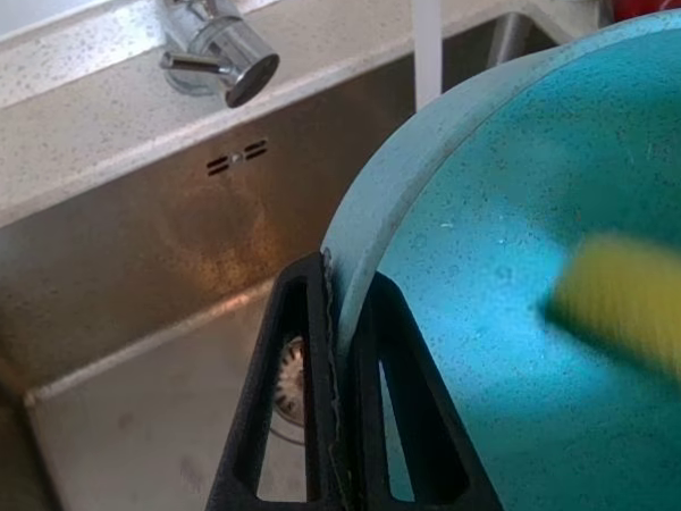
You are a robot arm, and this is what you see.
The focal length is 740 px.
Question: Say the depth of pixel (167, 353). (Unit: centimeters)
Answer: About 65.2 centimeters.

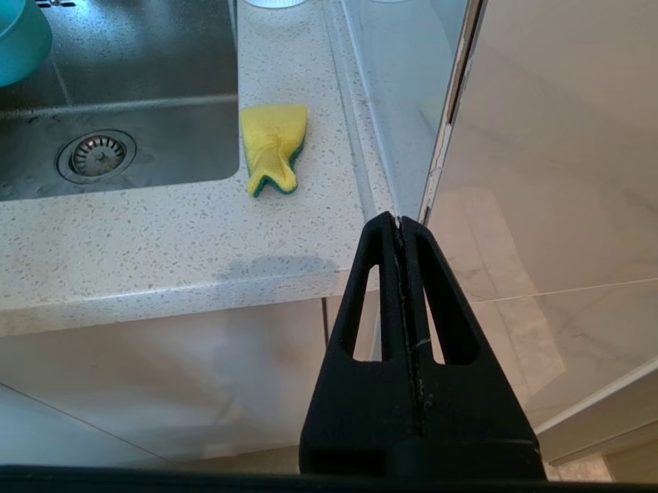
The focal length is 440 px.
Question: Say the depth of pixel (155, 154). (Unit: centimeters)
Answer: About 69.3 centimeters.

